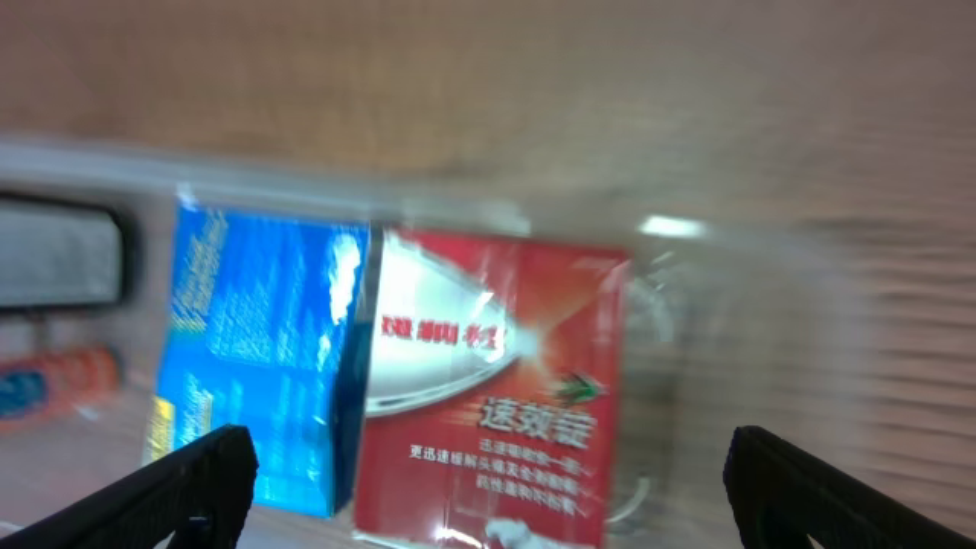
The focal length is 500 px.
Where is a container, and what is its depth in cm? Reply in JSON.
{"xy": [748, 333], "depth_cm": 19.1}
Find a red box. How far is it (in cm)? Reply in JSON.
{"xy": [485, 452], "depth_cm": 13.4}
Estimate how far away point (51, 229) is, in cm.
19.6
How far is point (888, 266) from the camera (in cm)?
18.2
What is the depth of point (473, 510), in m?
0.134
